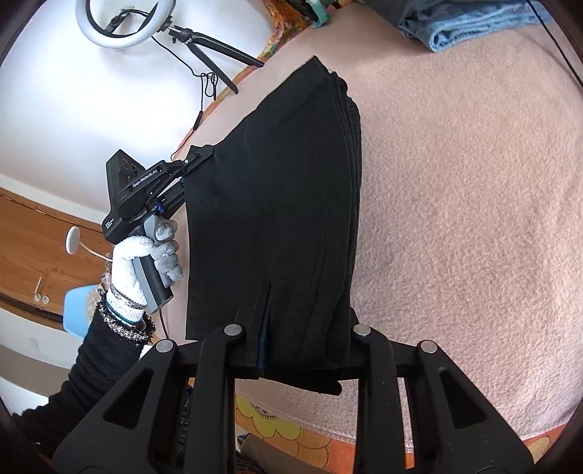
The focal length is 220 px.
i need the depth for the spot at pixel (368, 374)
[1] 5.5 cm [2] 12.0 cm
[1]
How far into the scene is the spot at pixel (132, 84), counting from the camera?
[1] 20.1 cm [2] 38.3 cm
[2]
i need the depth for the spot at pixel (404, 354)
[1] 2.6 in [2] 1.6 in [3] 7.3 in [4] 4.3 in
[1]
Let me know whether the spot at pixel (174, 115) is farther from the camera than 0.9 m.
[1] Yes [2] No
[2]
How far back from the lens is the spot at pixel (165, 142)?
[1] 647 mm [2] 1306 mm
[1]
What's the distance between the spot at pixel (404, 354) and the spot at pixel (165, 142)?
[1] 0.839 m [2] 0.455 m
[1]
